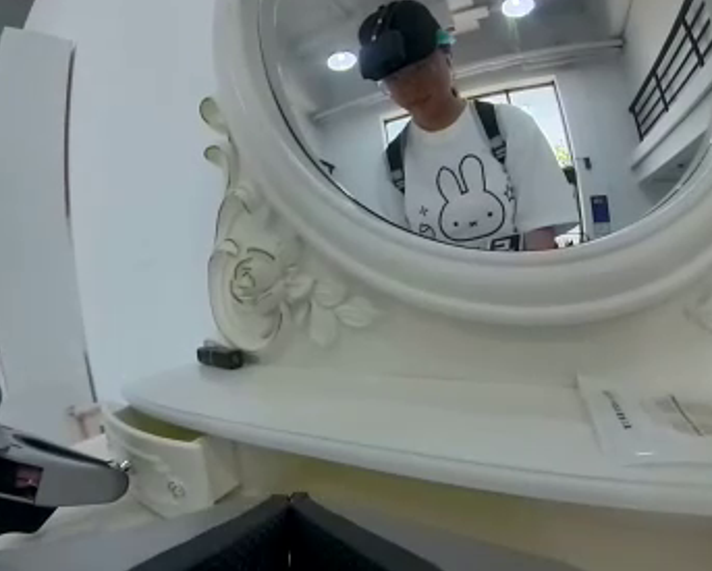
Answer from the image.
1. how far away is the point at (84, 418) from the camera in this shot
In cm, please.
~61.3 cm
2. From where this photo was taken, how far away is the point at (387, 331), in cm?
~26.1 cm
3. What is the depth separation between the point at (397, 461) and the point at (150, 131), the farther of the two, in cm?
~30.3 cm
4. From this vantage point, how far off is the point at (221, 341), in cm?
~35.2 cm
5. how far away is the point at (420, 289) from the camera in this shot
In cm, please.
~23.4 cm
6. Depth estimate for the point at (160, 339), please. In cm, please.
~47.1 cm
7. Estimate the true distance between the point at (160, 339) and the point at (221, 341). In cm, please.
~21.2 cm
